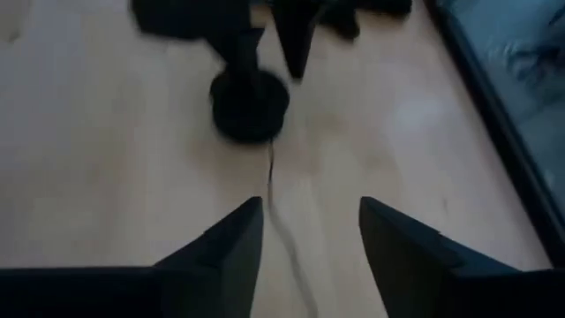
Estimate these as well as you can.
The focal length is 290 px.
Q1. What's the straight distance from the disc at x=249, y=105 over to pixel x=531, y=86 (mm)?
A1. Approx. 1789 mm.

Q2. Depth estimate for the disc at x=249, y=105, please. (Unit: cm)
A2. Approx. 26.4 cm.

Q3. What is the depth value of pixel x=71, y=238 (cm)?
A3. Approx. 21.1 cm.

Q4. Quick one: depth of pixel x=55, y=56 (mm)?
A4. Approx. 269 mm.

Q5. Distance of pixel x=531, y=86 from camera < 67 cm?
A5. No.

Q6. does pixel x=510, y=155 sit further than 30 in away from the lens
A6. No.

